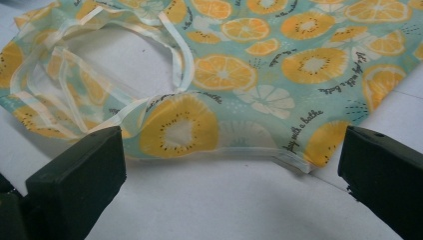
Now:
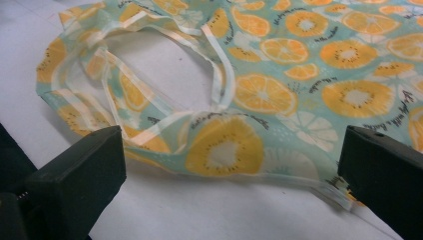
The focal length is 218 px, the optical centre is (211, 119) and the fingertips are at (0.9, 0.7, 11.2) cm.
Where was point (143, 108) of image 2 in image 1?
[104, 101]
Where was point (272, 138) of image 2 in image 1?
[226, 111]
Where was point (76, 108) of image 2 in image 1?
[33, 108]
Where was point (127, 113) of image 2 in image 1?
[91, 109]
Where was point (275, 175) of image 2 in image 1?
[234, 148]
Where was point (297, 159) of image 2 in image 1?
[252, 129]
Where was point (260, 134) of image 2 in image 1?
[213, 109]
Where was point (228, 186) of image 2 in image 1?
[193, 166]
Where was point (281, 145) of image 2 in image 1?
[235, 117]
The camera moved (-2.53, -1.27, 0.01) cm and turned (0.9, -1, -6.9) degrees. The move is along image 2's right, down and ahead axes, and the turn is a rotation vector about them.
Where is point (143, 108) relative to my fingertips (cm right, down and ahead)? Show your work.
In image 1: (104, 101)
Lens distortion: small
Corrected for the turn = (104, 101) rotated by (-0.9, 1, 6.9) degrees = (112, 92)
Disparity in x = 112 - 143 = -31 px
Pixels from centre = 112 - 211 = -99 px
Depth = (focal length * move right - pixels from centre * move ahead) / disparity = (218 * (-2.53) - (-99) * 0.01) / (-31) = (-551.54 - (-0.99)) / (-31) = -550.55 / (-31) = 17.8 cm
Right of the camera = (x - centre x) * depth / focal length = (143 - 211) * 17.8 / 218 = -5.6 cm
Down from the camera = (y - centre y) * depth / focal length = (108 - 119) * 17.8 / 218 = -0.9 cm
Offset = (right, down, depth) - fingertips = (-5.6, -0.9, 17.8) - (0.9, 0.7, 11.2) = (-6.5, -1.6, 6.6) cm
Between the fingers? no
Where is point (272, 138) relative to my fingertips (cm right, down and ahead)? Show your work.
In image 1: (226, 111)
Lens distortion: small
Corrected for the turn = (226, 111) rotated by (-0.9, 1, 6.9) degrees = (230, 117)
Disparity in x = 230 - 272 = -42 px
Pixels from centre = 230 - 211 = 19 px
Depth = (focal length * move right - pixels from centre * move ahead) / disparity = (218 * (-2.53) - 19 * 0.01) / (-42) = (-551.54 - 0.19) / (-42) = -551.73 / (-42) = 13.1 cm
Right of the camera = (x - centre x) * depth / focal length = (272 - 211) * 13.1 / 218 = 3.7 cm
Down from the camera = (y - centre y) * depth / focal length = (138 - 119) * 13.1 / 218 = 1.1 cm
Offset = (right, down, depth) - fingertips = (3.7, 1.1, 13.1) - (0.9, 0.7, 11.2) = (2.8, 0.4, 1.9) cm
Between the fingers? no
